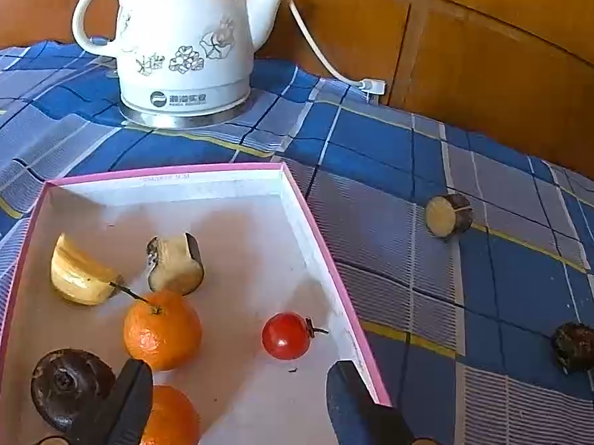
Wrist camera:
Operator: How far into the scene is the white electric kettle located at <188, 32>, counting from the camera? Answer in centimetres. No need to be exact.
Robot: It's 34 centimetres away.
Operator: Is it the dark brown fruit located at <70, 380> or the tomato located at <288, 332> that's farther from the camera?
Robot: Probably the tomato.
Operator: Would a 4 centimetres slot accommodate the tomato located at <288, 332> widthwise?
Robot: yep
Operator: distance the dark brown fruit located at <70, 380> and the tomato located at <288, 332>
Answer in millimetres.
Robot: It comes to 114 millimetres.
